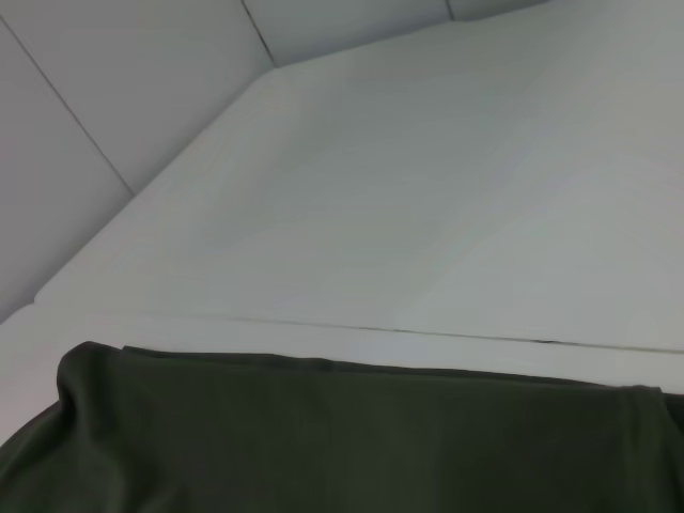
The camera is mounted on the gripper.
Operator: Can you see whether the spot at pixel (226, 340) or the spot at pixel (94, 37) is farther from the camera? Reply in plain English.
Robot: Comparing the spot at pixel (226, 340) with the spot at pixel (94, 37), the object at greater depth is the spot at pixel (94, 37).
Operator: Can you see whether the spot at pixel (651, 469) or the spot at pixel (289, 374) is farther from the camera? Reply in plain English.
Robot: Comparing the spot at pixel (651, 469) with the spot at pixel (289, 374), the object at greater depth is the spot at pixel (289, 374).
Operator: Can you see whether the spot at pixel (131, 362) or the spot at pixel (564, 300) is farther from the camera? Reply in plain English.
Robot: Comparing the spot at pixel (131, 362) with the spot at pixel (564, 300), the object at greater depth is the spot at pixel (131, 362).
Operator: How far away from the viewer does the spot at pixel (167, 403) sit (inches)? Reply in plain English.
Robot: Along the camera's viewing axis, the spot at pixel (167, 403) is 21.2 in out.
Operator: Can you estimate how far the spot at pixel (226, 340) is from the spot at pixel (564, 300) (inches)? Reply in plain English.
Robot: A straight line from the spot at pixel (564, 300) to the spot at pixel (226, 340) would be 11.5 in long.
Operator: Not the pixel distance, the real one: how far is the spot at pixel (94, 37) from the spot at pixel (651, 469) (inches)? Reply in plain English.
Robot: The spot at pixel (651, 469) lies at a distance from the spot at pixel (94, 37) of about 35.0 in.
